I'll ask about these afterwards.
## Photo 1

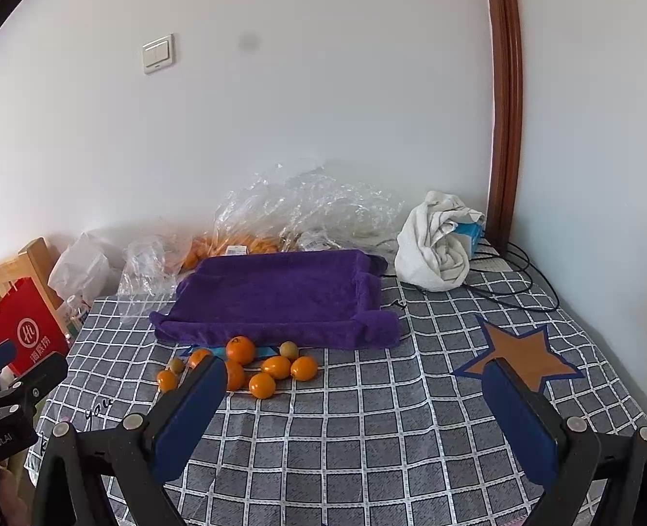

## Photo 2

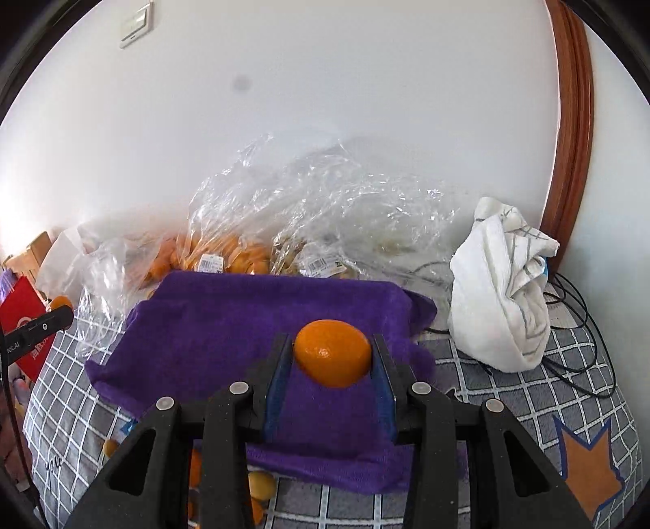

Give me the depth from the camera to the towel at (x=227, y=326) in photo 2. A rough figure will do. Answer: 11 inches
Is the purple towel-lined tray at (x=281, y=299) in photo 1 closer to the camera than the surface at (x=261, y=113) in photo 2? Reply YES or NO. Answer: NO
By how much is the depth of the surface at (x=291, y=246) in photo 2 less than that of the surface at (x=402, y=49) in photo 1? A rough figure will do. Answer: 7 inches
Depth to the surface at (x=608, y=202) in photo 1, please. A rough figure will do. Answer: 12 inches
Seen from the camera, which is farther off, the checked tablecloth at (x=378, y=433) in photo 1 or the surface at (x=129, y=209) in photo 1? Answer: the surface at (x=129, y=209) in photo 1
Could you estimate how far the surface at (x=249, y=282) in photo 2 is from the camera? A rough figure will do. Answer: 12 inches
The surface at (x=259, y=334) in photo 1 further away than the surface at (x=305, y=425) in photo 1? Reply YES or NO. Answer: YES
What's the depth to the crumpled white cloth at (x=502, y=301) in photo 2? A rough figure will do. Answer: 8 inches
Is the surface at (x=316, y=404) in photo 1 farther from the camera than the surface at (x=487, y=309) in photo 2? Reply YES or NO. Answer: YES
